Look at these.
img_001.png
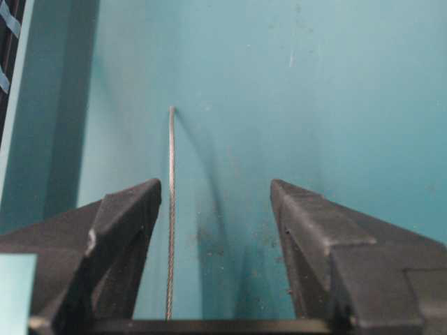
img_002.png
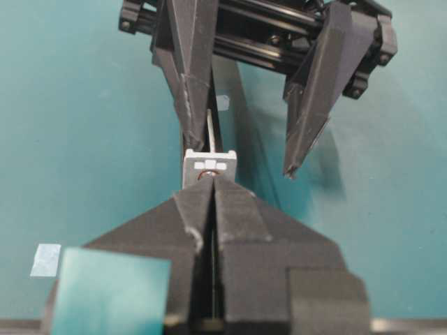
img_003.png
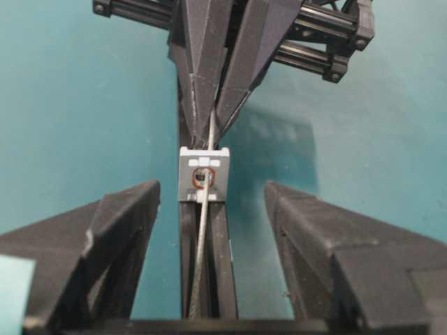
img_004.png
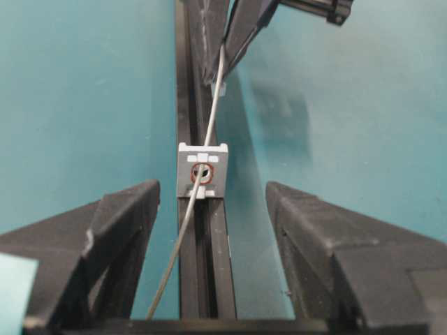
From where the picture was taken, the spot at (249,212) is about twenty-four centimetres away.
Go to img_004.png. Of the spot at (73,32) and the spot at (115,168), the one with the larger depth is the spot at (73,32).
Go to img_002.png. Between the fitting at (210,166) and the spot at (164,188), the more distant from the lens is the spot at (164,188).
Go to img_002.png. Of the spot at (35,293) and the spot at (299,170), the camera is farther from the spot at (299,170).
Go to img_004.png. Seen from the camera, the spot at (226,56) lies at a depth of twenty-one centimetres.
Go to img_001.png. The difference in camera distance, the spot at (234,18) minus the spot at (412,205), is three centimetres.
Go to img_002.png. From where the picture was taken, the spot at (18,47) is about thirty-two centimetres away.
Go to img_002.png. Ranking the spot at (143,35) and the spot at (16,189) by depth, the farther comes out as the spot at (143,35).
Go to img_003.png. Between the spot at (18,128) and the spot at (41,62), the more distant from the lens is the spot at (41,62).
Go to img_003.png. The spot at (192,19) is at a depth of eighteen centimetres.
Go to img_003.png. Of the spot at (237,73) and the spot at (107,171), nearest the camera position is the spot at (237,73).
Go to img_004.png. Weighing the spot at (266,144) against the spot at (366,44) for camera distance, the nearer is the spot at (266,144).
